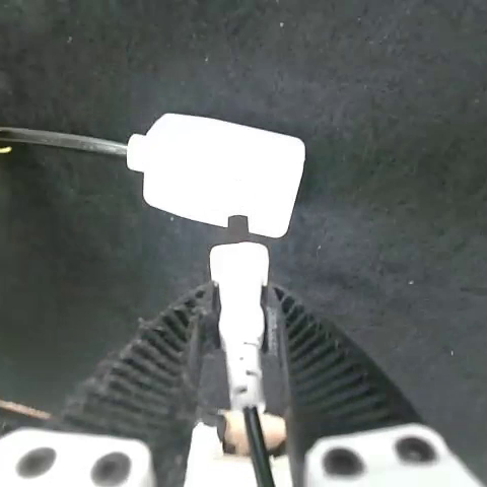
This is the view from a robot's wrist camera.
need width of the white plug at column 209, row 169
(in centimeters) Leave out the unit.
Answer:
3.4
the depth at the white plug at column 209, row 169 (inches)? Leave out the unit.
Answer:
5.6
